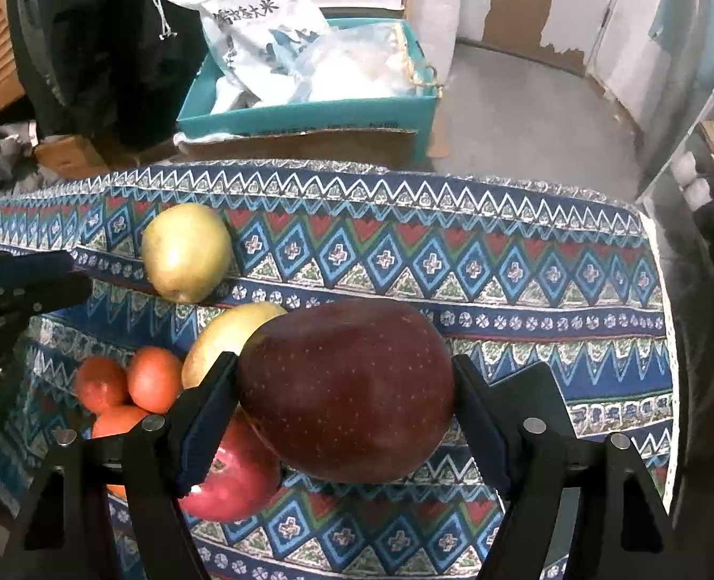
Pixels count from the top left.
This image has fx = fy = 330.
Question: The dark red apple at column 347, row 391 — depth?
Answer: 8.1 cm

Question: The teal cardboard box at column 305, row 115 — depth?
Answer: 36.4 cm

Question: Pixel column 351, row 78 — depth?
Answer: 37.1 cm

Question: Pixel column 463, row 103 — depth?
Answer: 90.3 cm

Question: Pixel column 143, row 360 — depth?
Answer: 18.2 cm

